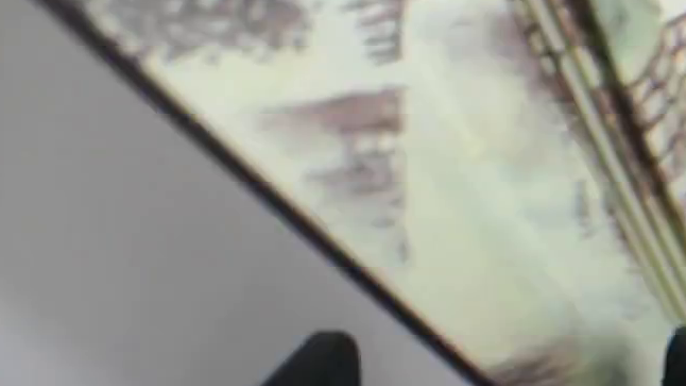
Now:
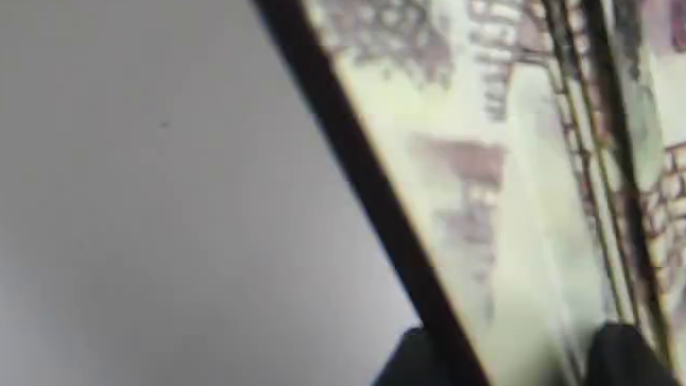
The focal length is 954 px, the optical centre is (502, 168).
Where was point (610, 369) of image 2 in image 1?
on the gripper
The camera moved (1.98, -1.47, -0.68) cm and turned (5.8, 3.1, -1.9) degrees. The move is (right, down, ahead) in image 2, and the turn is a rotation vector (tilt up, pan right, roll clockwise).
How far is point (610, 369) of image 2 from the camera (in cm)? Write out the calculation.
In image 1: it moves with the camera, so can't triangulate
Depth by eye ≈ 10.3 cm
